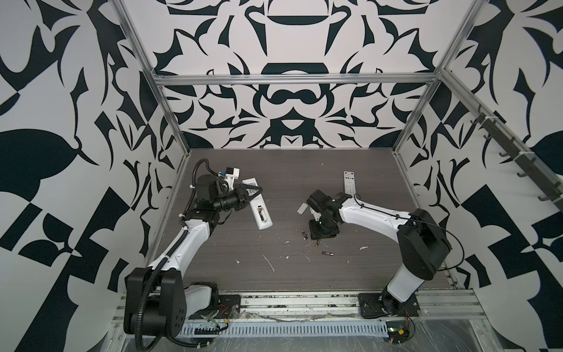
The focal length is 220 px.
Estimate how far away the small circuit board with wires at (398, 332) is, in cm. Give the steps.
Edge pixels: (387, 332), (409, 332)
True size ~ 6.9 cm
Size in pixels = 409 - 387 = 22 px
Depth = focal length * true size / size in pixels = 220 * 6.9 / 22 = 69.0 cm
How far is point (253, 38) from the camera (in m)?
0.84
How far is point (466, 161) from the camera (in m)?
0.81
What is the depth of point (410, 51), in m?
0.88
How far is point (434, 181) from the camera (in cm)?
97.4
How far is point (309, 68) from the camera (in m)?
0.94
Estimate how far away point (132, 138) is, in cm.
84.1
